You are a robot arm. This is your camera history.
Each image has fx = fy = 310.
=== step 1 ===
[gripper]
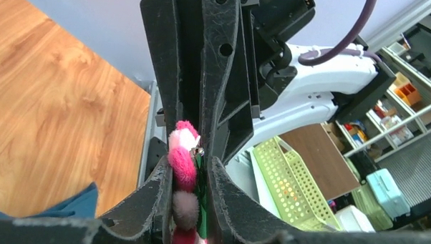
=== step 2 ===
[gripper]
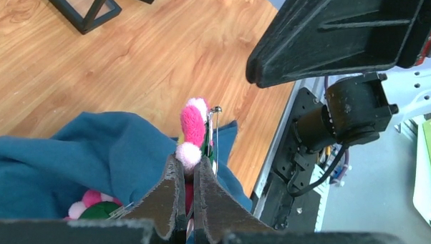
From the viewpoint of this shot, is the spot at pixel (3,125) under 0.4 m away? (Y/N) Y
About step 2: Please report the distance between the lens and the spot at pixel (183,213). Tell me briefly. Roughly 0.084 m.
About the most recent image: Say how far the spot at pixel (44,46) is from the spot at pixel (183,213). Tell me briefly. Just about 0.329 m.
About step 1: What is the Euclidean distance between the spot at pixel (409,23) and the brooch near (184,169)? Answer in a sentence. The distance is about 0.773 m.
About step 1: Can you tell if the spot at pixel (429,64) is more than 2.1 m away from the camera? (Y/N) Y
